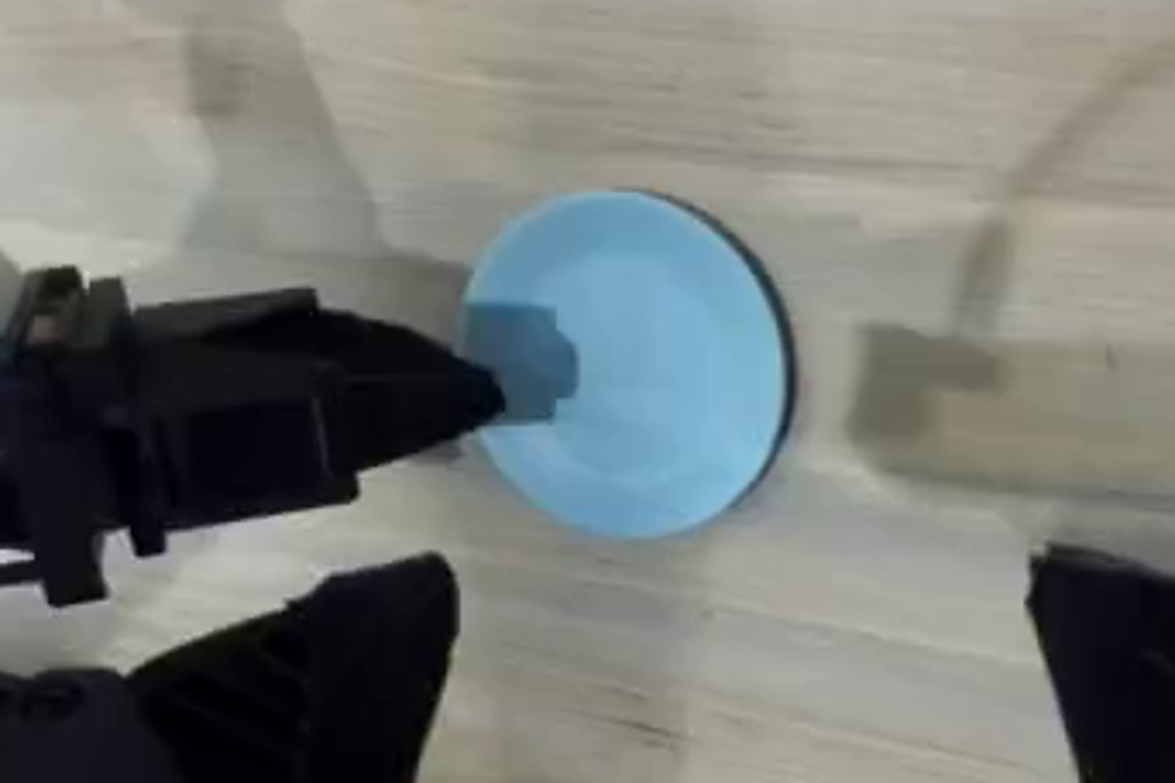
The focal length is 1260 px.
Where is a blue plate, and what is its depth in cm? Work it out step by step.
Location: (620, 303)
Endpoints: (627, 194), (627, 537)
Span in pixels = 537 - 194 = 343 px
Actual span ≈ 11.3 cm
Depth = focal length × actual span / span in pixels = 1260 × 11.3 / 343 = 41.5 cm
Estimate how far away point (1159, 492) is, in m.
0.374
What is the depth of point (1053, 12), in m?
0.347
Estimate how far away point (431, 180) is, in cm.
41.9
